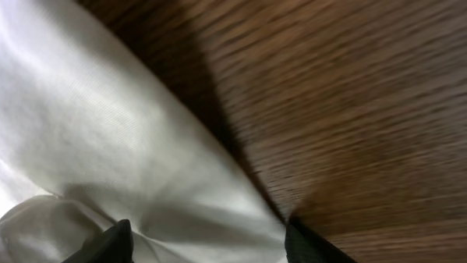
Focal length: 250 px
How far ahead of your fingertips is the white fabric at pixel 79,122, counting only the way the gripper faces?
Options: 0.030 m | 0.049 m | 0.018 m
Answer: 0.018 m
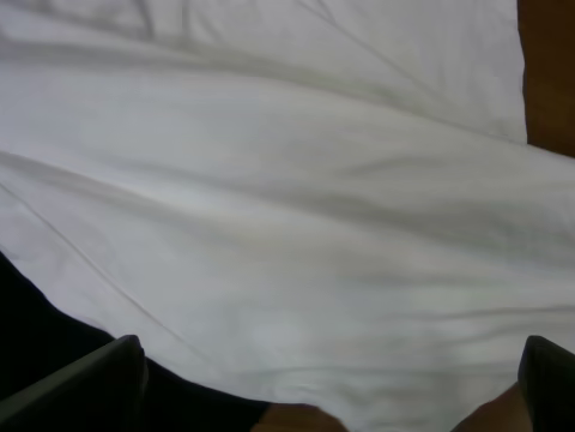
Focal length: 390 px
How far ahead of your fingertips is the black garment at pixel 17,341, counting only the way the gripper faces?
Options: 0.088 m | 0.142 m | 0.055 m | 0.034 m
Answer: 0.088 m
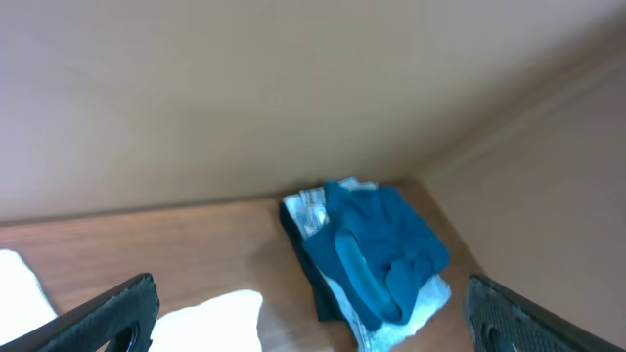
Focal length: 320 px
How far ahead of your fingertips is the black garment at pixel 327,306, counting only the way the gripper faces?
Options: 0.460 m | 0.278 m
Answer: 0.278 m
